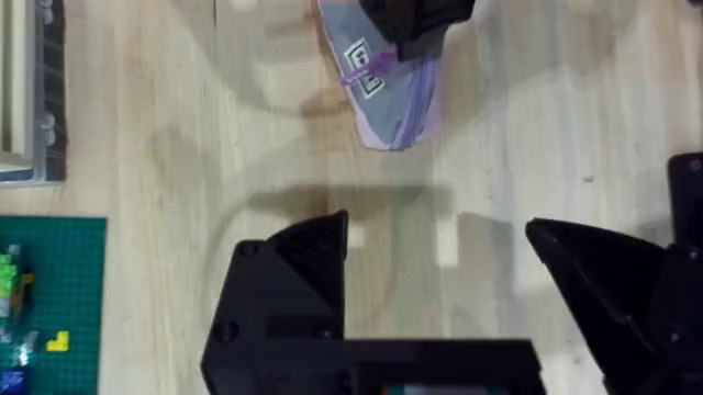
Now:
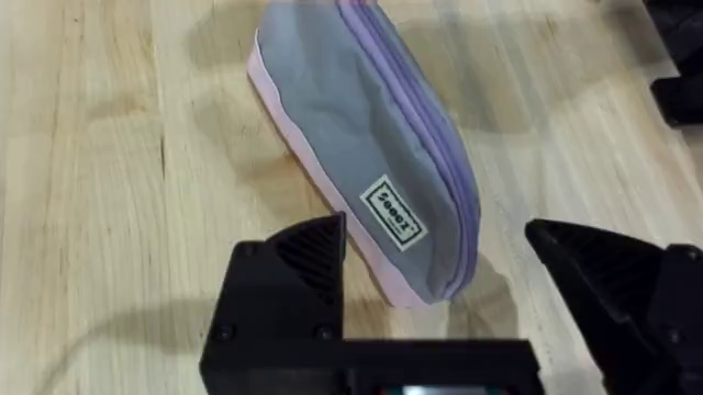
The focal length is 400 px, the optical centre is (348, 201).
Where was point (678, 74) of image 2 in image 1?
out of view
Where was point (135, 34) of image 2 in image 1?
out of view
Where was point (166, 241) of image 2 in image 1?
[215, 77]
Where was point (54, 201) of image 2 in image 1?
[143, 42]
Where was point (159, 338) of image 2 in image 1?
[210, 142]
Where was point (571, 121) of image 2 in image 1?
out of view
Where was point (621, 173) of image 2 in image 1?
[612, 50]
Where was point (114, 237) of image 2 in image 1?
[182, 71]
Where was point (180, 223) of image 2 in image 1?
[225, 65]
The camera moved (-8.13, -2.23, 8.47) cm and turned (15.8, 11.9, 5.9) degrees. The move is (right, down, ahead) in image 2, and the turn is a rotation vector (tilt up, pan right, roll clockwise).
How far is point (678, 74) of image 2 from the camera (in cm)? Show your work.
Match in image 1: out of view, so can't triangulate
Depth ≈ 37.1 cm
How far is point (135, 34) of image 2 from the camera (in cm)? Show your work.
Match in image 1: out of view, so can't triangulate
Depth ≈ 29.5 cm
